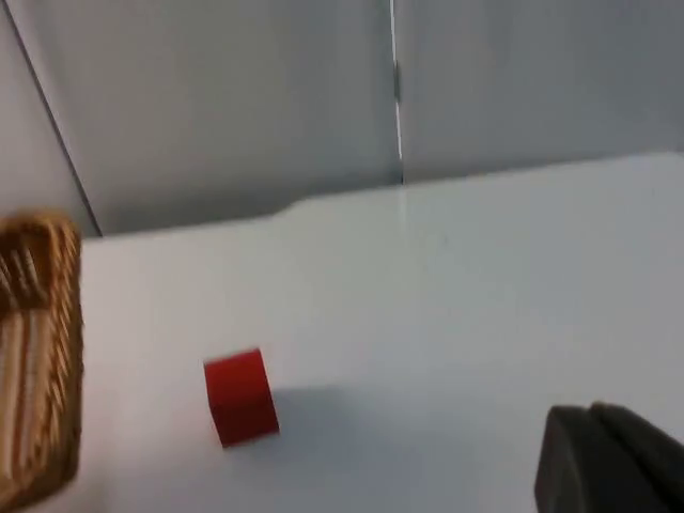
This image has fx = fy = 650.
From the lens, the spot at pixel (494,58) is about seventy-six centimetres away.
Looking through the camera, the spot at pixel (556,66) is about seventy-seven centimetres away.
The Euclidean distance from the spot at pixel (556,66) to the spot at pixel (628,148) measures fifteen centimetres.
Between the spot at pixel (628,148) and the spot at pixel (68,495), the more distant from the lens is the spot at pixel (628,148).
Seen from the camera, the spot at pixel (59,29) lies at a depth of seventy-two centimetres.
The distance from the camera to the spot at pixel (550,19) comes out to seventy-three centimetres.
